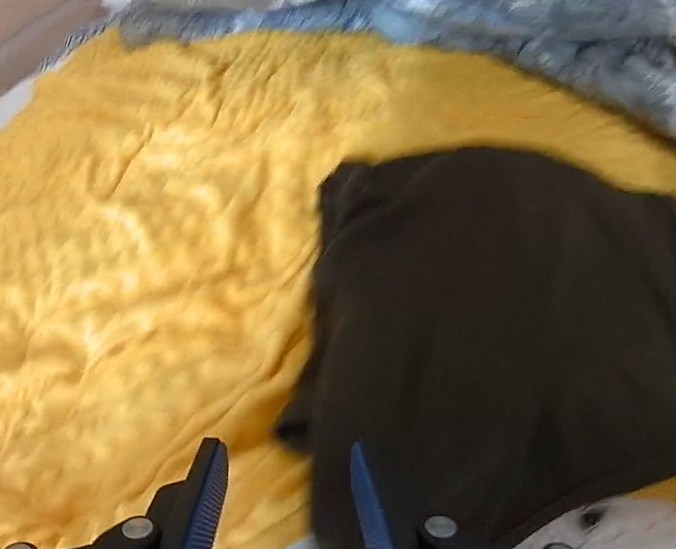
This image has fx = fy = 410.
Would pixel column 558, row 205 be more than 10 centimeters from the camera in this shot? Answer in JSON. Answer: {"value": true}
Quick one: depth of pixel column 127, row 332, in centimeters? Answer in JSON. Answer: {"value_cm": 22.6}
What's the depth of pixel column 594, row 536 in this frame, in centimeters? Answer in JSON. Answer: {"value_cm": 15.4}
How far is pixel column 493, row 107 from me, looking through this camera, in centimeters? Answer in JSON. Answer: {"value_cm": 41.1}
